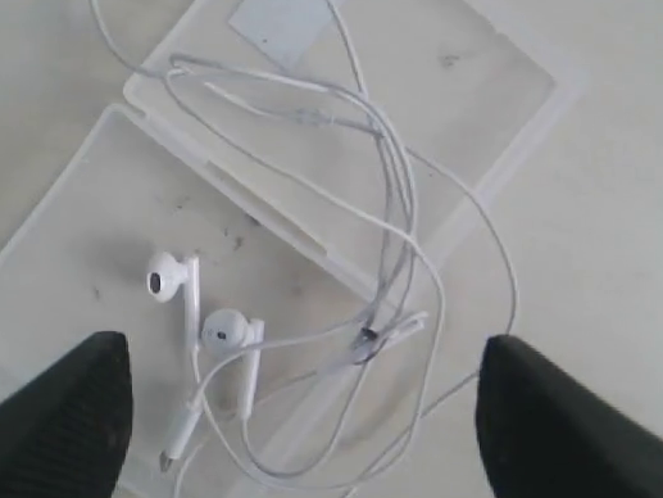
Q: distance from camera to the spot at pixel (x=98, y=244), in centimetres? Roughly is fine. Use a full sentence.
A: Relative to the camera, the spot at pixel (x=98, y=244) sits at a depth of 20 cm.
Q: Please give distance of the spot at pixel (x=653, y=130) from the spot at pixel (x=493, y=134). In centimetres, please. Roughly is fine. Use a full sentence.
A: The distance from the spot at pixel (x=653, y=130) to the spot at pixel (x=493, y=134) is 6 cm.
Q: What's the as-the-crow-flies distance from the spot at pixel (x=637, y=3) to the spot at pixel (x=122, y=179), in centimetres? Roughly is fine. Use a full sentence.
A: The spot at pixel (x=637, y=3) and the spot at pixel (x=122, y=179) are 18 cm apart.
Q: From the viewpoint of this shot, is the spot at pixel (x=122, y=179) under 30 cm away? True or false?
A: True.
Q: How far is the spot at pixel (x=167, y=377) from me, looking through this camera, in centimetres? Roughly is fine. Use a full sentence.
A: By my estimate, the spot at pixel (x=167, y=377) is 21 cm from the camera.
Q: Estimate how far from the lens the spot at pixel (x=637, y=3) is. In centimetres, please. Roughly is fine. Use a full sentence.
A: The camera sees the spot at pixel (x=637, y=3) at a depth of 21 cm.
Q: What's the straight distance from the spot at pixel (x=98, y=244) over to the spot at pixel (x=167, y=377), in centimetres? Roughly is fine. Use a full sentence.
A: distance from the spot at pixel (x=98, y=244) to the spot at pixel (x=167, y=377) is roughly 5 cm
